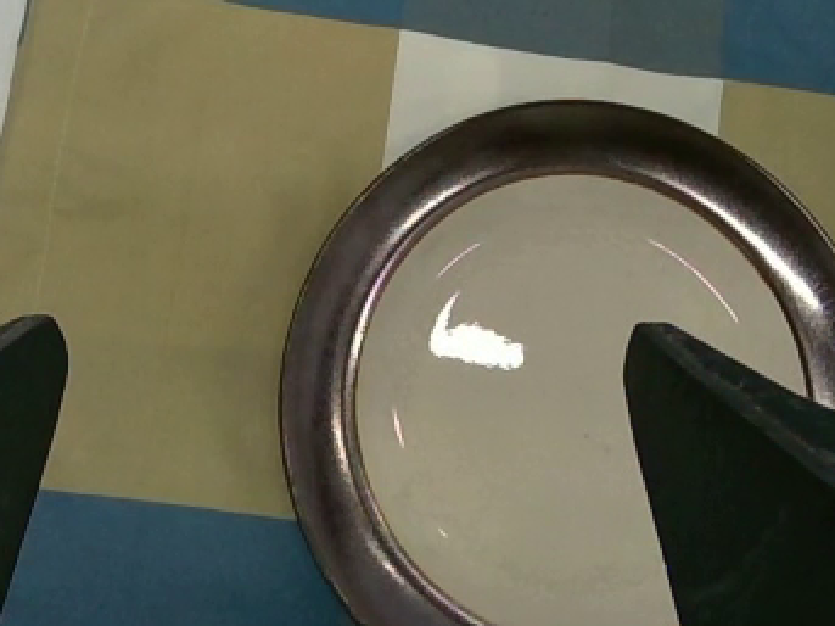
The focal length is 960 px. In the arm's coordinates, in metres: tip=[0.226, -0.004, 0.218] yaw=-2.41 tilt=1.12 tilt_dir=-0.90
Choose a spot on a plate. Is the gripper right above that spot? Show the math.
Plate: at (456, 439)
Going straight down, the gripper lands at: (301, 400)
Gap right in the picture ≈ 0.057 m
Gap up in the picture ≈ -0.012 m
Picture right, in the arm's axes = (cos(yaw), sin(yaw)) = (cos(-2.41), sin(-2.41)) = (-0.744, -0.668)
Picture up, in the arm's axes = (-sin(yaw), cos(yaw)) = (0.668, -0.744)
Move = gap right * picture right + gap up * picture up = 0.057 * (-0.744, -0.668) + (-0.012) * (0.668, -0.744) = (-0.050, -0.029) m
Target = tip + move = (0.226, -0.004) + (-0.050, -0.029) = (0.176, -0.033) m
Length of the move = sqrt((-0.050)^2 + (-0.029)^2) = 0.058 m
Lined up (within 0.02 m)? 0.058 >= 0.02, so no
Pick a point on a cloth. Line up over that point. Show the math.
Cloth: at (261, 13)
Going straight down, the gripper lands at: (301, 400)
Gap right in the picture ≈ -0.018 m
Gap up in the picture ≈ 0.153 m
Picture right, in the arm's axes = (cos(yaw), sin(yaw)) = (cos(-2.41), sin(-2.41)) = (-0.744, -0.668)
Picture up, in the arm's axes = (-sin(yaw), cos(yaw)) = (0.668, -0.744)
Move = gap right * picture right + gap up * picture up = -0.018 * (-0.744, -0.668) + 0.153 * (0.668, -0.744) = (0.116, -0.102) m
Target = tip + move = (0.226, -0.004) + (0.116, -0.102) = (0.342, -0.106) m
Length of the move = sqrt(0.116^2 + (-0.102)^2) = 0.154 m
Lined up before the move (within 0.02 m)? 0.154 >= 0.02, so no
